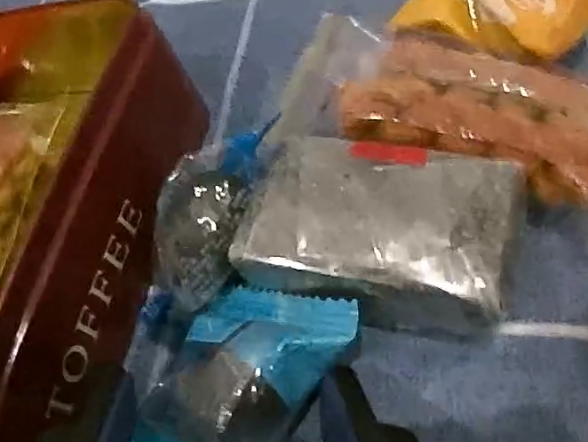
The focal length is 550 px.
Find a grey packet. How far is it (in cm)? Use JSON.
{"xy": [404, 231], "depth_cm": 11.2}
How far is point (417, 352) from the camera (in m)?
0.124
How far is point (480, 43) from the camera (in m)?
0.137
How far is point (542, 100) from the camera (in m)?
0.119
